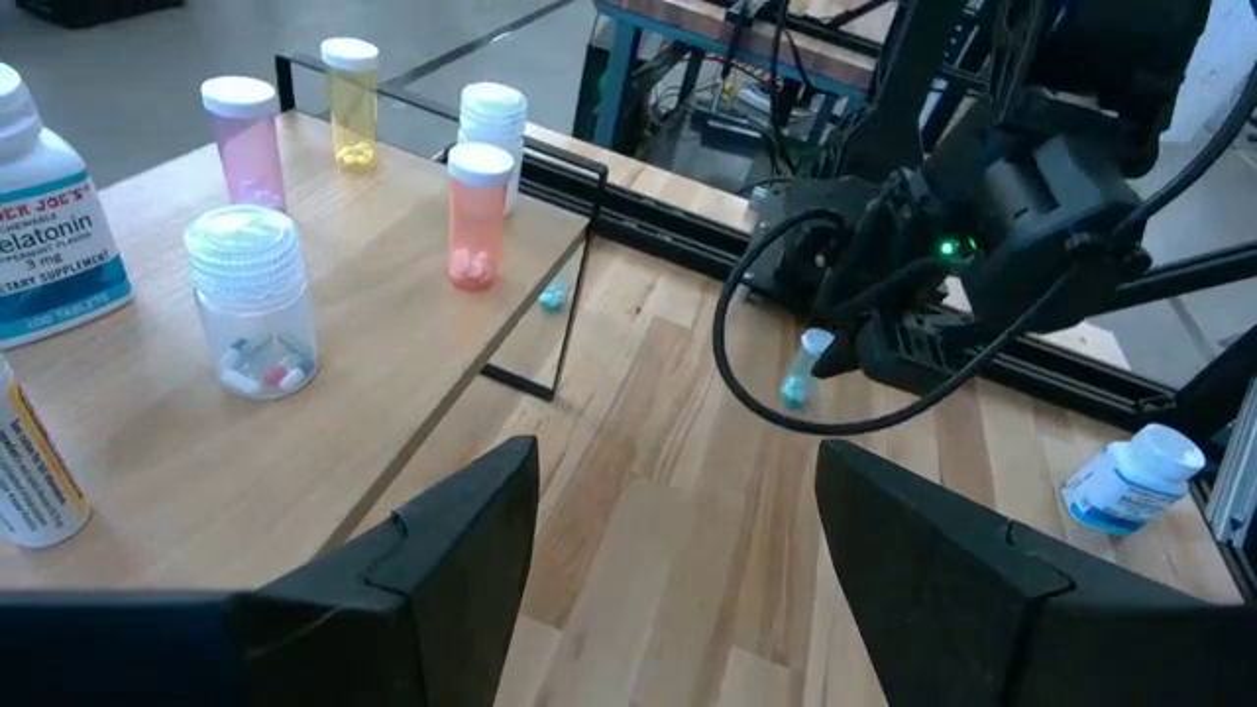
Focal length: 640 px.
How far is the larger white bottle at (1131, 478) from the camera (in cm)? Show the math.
True size: about 5.7 cm
Opposite edges: (1108, 447), (1158, 515)
Size in the image = sqrt((1158 - 1108)^2 + (515 - 447)^2) = 84 px
Distance from the camera = focal length * true size / size in the image = 640 * 5.7 / 84 = 43.4 cm
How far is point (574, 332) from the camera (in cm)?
51.6
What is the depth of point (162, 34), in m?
2.57
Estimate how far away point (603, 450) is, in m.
0.43
